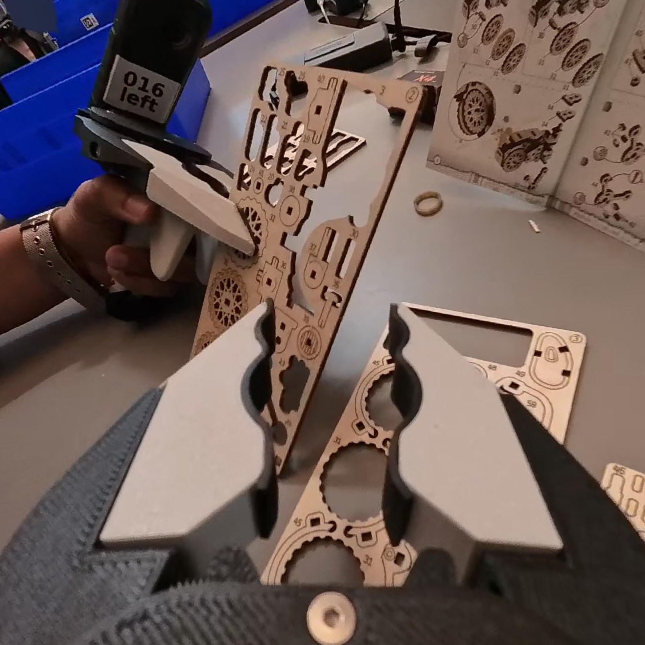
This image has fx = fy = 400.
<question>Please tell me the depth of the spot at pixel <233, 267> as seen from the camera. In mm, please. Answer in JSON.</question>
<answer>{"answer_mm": 203}</answer>
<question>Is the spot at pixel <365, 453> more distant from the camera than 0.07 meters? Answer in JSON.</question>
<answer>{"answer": true}</answer>
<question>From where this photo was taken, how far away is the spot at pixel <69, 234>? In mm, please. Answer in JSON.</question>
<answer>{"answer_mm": 280}</answer>
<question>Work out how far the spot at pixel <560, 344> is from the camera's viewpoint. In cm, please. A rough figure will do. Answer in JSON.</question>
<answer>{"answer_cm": 17}</answer>
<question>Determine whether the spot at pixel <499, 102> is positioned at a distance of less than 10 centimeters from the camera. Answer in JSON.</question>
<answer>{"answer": false}</answer>
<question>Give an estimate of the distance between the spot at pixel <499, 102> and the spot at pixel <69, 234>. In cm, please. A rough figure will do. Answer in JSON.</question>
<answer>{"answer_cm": 28}</answer>
